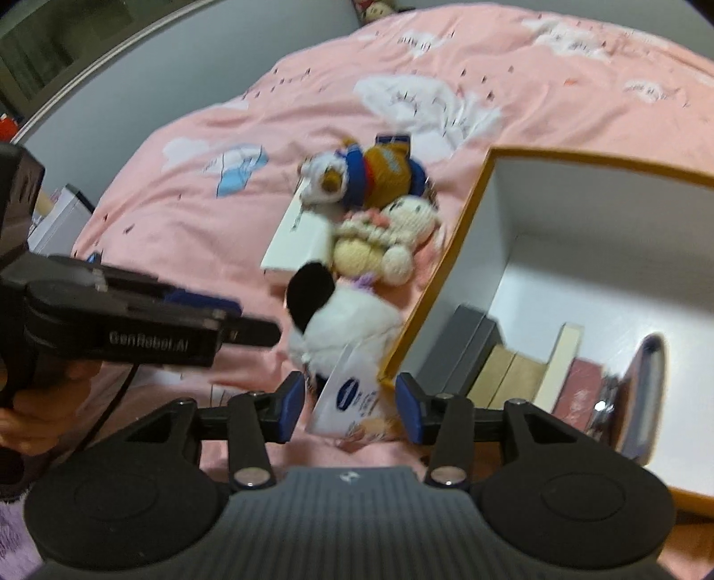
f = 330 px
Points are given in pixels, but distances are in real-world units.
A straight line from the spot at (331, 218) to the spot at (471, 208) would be 5in long.
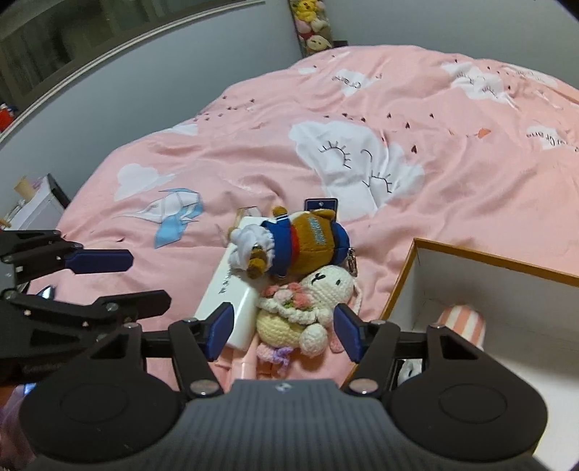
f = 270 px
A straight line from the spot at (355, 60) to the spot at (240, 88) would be 14in long.
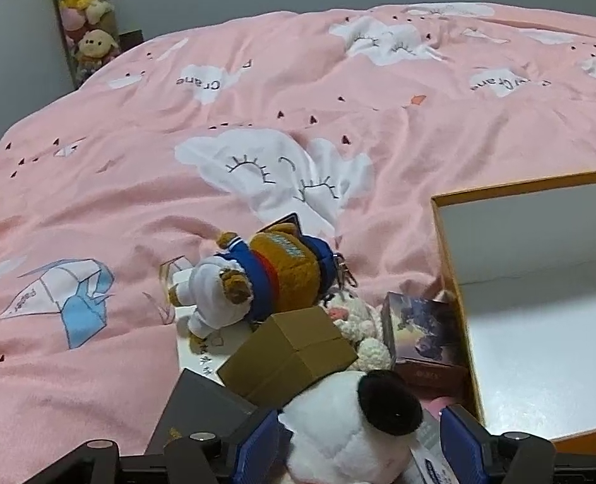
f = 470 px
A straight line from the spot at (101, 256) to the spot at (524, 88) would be 27in long.
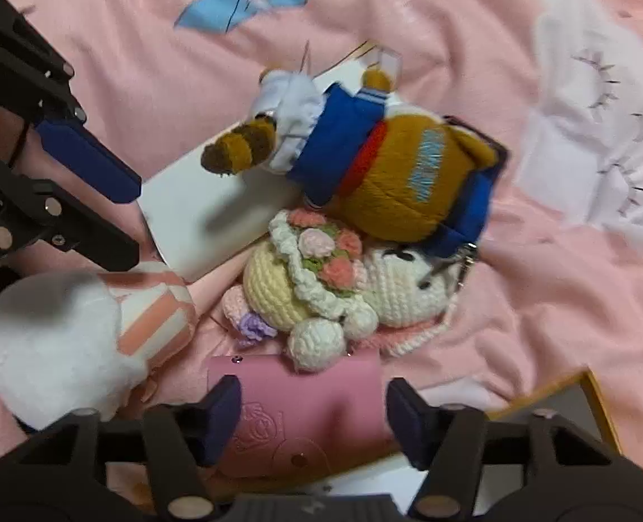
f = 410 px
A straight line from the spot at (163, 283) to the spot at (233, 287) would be 2in long.
